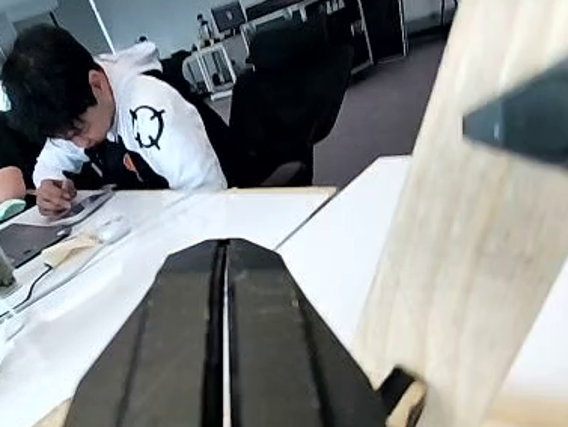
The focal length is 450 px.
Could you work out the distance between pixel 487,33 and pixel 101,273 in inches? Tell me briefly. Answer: approx 24.7 inches
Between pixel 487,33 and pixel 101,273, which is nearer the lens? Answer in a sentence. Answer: That would be pixel 487,33.
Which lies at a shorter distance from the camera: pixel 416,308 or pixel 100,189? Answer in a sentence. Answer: I'd say pixel 416,308.
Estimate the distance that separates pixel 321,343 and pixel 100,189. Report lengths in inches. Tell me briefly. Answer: Around 44.5 inches, point to point.
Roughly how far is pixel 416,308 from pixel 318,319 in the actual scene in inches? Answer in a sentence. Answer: The distance is about 2.8 inches.
